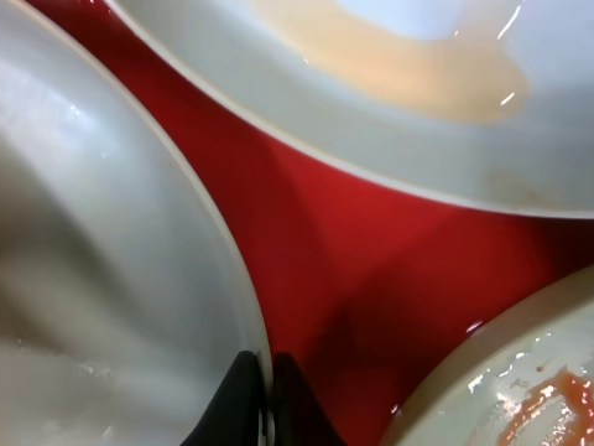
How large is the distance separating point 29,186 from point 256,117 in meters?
0.054

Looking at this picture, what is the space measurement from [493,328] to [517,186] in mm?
36

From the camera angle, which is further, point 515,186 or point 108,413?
point 108,413

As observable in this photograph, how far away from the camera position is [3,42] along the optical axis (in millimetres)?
75

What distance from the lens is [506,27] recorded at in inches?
2.91

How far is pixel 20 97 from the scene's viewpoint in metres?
0.078

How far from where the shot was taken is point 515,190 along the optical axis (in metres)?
0.075

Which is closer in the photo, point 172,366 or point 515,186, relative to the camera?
point 515,186

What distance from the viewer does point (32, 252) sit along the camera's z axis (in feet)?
0.295

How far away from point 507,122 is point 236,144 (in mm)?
52

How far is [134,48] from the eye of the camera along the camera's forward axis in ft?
0.249

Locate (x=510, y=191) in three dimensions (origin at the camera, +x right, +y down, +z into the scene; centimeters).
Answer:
(3.8, -0.6, 7.5)

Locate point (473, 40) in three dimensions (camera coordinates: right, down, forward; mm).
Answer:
(32, -33, 75)

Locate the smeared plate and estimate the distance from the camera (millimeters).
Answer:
[566,390], 99 millimeters

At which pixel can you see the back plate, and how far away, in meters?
(431,112), 0.080 meters

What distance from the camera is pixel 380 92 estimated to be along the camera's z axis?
0.260 ft

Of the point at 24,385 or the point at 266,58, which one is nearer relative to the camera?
the point at 266,58

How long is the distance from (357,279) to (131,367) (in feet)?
0.200

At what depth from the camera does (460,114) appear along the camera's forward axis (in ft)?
0.261
